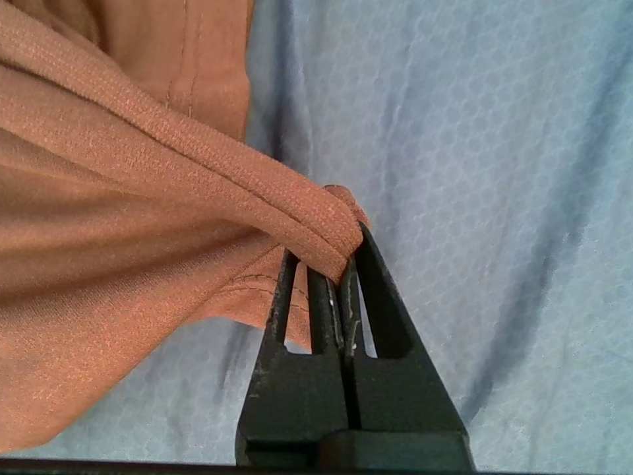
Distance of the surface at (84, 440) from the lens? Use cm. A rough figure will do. That's 18 cm.
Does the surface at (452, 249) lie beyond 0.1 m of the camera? Yes
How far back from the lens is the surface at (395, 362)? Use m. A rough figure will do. That's 0.08 m.
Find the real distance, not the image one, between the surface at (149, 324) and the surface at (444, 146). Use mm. They're about 129 mm apart.
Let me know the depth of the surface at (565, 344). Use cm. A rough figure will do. Somewhere near 19 cm.
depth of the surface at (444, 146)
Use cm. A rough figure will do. Somewhere near 17 cm.
